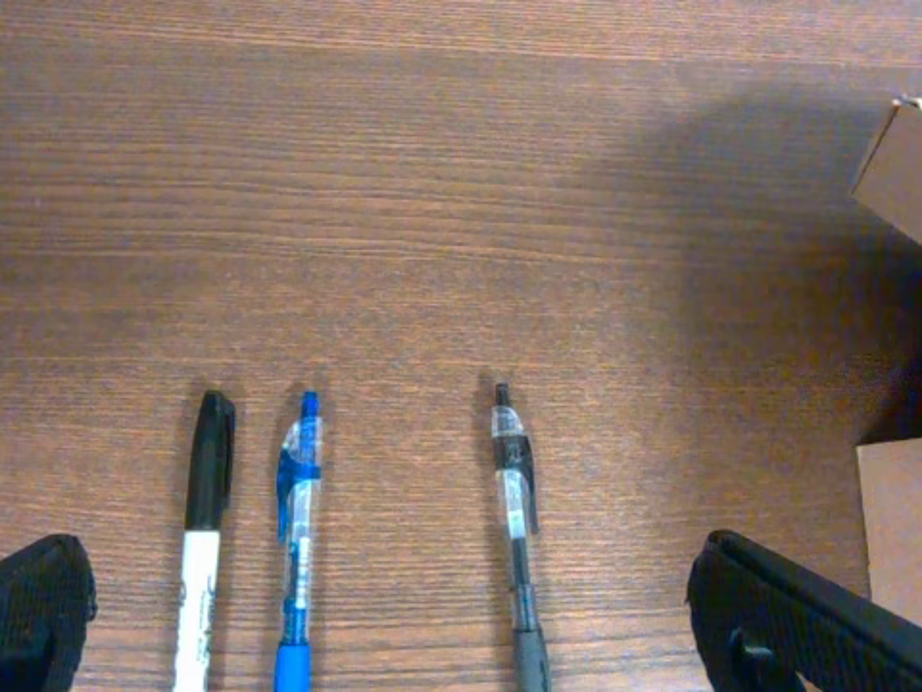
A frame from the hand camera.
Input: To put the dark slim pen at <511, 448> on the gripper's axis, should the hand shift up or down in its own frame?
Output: Shift down.
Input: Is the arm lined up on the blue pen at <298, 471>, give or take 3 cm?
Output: no
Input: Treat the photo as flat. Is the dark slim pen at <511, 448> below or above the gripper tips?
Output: In the photo, the dark slim pen at <511, 448> is above the gripper tips.
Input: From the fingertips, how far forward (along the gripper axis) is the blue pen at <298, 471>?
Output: About 11.2 cm.
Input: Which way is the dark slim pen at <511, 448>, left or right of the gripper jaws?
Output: I'm going with right.
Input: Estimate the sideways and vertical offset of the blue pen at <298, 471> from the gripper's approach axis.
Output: Go 3.6 cm to the left and 6.7 cm down.
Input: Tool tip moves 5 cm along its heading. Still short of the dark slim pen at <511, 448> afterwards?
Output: yes
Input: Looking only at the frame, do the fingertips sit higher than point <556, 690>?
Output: Yes.
